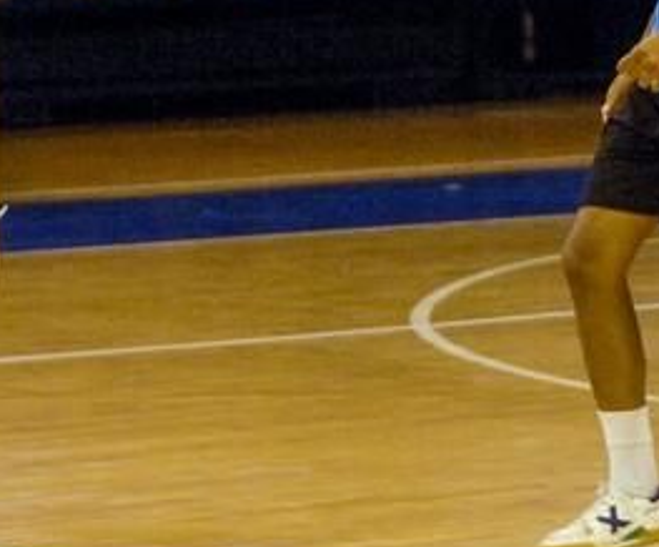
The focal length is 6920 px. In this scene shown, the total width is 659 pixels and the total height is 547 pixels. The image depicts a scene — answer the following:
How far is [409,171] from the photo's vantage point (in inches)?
1276

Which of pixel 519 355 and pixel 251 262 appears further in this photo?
pixel 251 262

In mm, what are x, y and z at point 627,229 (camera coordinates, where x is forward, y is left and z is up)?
(14515, -625, 92)

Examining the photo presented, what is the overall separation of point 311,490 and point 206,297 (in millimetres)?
7436

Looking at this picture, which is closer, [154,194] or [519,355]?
[519,355]

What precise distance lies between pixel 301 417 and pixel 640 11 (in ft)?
72.4

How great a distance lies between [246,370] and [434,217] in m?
8.40

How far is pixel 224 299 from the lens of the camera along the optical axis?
24.1m

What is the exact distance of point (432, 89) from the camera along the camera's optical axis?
3995 centimetres

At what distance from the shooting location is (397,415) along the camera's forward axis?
19.0 meters

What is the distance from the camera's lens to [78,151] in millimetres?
34627

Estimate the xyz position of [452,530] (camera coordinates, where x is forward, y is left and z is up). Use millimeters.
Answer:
(15617, -277, -579)

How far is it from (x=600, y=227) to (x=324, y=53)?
24375 mm

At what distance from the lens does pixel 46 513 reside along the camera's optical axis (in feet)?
53.2

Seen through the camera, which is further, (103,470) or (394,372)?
(394,372)

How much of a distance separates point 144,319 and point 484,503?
22.6ft

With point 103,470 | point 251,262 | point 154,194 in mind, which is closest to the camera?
point 103,470

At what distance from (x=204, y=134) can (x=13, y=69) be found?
1.09m

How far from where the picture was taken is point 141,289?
80.8ft

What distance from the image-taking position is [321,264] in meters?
26.0

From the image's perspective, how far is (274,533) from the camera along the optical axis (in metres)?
15.7

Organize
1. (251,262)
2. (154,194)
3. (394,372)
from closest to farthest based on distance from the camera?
1. (394,372)
2. (251,262)
3. (154,194)

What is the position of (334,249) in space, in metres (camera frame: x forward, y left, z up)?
(26.90, -0.02, 0.09)
